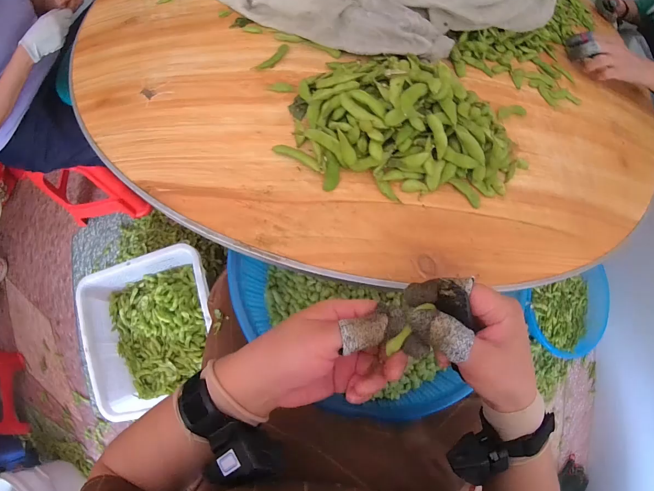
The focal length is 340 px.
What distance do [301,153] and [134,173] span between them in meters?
0.176

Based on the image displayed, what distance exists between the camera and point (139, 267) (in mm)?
740

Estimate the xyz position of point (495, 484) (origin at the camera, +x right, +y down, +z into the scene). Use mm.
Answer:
(171, 237, 245)

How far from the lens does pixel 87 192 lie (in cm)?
108.6

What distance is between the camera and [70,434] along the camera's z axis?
85.9cm

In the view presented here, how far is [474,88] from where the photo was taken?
0.353 m

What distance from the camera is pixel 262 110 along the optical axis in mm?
331

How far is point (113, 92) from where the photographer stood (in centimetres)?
33.7

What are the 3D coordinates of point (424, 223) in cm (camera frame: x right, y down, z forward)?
(8.9, -2.1, 30.4)

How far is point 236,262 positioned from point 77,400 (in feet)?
3.509

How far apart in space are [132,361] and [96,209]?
56.0 centimetres

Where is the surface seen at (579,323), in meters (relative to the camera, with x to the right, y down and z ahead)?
(0.941, 0.270, 0.979)

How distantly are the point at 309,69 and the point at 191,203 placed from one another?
7.76 inches

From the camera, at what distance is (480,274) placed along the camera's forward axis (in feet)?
0.964

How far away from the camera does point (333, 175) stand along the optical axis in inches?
12.12

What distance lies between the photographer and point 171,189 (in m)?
0.304

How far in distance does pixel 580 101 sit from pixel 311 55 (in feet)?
1.296

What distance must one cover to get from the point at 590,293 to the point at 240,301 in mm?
1245
